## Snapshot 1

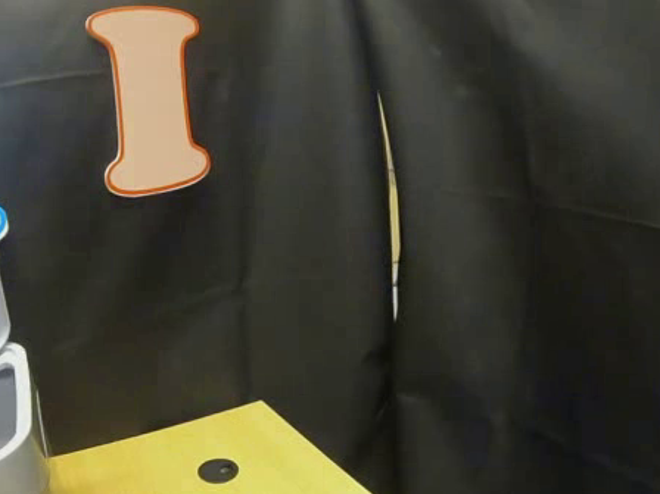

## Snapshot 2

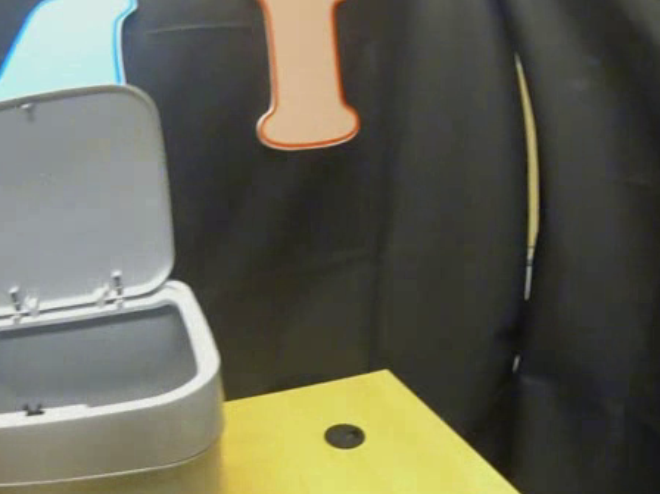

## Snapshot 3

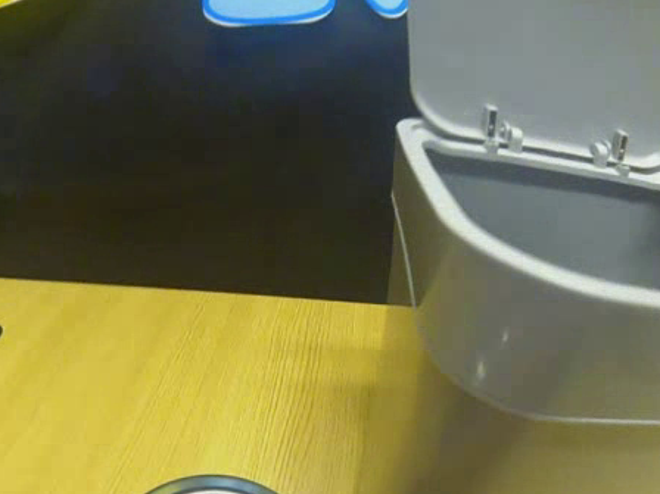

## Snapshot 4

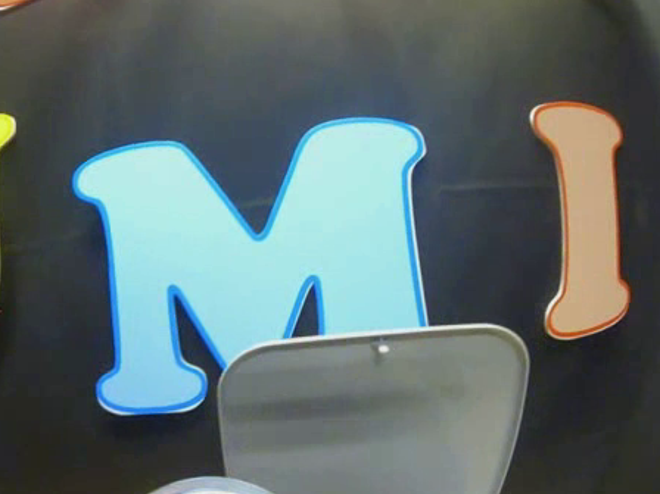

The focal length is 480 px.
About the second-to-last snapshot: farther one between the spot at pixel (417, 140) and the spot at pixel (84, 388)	The spot at pixel (84, 388).
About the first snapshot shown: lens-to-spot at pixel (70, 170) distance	49.5 centimeters.
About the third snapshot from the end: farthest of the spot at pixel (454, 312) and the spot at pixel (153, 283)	The spot at pixel (454, 312).
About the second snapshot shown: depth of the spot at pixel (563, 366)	64.0 centimeters.
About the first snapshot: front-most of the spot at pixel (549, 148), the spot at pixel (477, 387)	The spot at pixel (549, 148).
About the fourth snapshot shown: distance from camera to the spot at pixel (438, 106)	47.5 centimeters.
